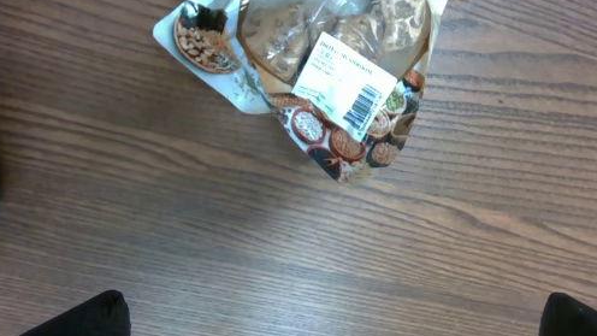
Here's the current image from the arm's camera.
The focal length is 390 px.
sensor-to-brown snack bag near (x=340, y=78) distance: 20.2 centimeters
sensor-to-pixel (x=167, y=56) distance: 24.5 centimeters
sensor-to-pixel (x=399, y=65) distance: 21.1 centimeters
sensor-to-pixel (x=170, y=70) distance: 24.7 centimeters
